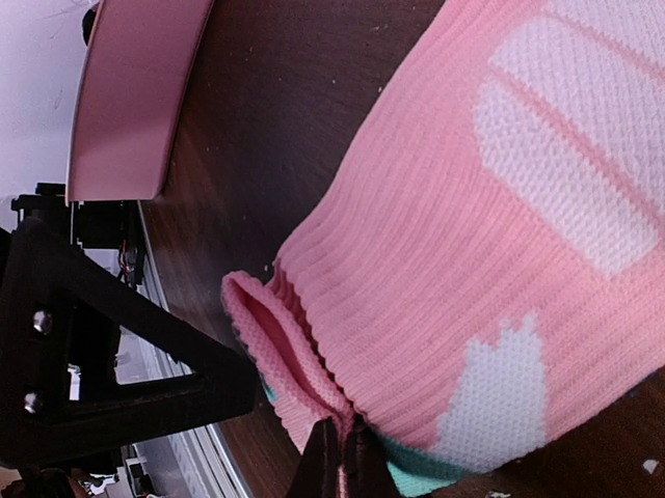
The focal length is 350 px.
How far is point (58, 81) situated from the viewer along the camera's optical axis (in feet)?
1.283

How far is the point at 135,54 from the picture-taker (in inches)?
7.70

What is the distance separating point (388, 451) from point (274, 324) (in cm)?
5.0

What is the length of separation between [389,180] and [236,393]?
0.072 meters

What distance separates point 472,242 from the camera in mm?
66

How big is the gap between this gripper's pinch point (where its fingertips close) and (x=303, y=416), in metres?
0.013

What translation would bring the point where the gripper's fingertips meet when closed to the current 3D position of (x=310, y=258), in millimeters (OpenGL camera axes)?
(-10, 51, -13)

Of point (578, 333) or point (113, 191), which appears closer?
point (578, 333)

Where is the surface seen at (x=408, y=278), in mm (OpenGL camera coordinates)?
(16, -7, -79)

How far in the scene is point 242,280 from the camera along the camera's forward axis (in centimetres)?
10.9

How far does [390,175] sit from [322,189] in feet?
0.105

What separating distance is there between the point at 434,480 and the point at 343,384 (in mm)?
35

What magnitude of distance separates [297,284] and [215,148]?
0.113 metres

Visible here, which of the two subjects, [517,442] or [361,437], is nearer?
[517,442]

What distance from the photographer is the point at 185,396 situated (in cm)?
8.3

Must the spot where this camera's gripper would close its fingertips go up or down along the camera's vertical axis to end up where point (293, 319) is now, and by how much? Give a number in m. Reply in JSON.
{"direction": "up", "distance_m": 0.033}

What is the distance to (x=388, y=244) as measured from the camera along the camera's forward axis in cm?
8.4

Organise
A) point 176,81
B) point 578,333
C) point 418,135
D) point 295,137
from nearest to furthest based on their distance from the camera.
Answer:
point 578,333, point 418,135, point 295,137, point 176,81

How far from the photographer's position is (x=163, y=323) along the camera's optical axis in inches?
3.30

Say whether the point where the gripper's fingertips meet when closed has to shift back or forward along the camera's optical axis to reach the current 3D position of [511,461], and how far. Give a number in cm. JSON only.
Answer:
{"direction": "back", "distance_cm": 3.1}

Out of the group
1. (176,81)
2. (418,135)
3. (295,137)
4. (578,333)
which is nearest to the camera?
(578,333)

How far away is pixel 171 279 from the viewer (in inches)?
9.57

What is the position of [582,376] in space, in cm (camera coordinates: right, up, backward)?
(4.3, -2.3, -4.9)

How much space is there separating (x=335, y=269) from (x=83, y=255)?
0.222ft

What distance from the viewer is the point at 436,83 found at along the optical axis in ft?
0.237

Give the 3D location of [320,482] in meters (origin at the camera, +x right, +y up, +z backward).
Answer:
(-0.004, -0.048, -0.061)

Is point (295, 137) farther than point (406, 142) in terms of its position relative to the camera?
Yes
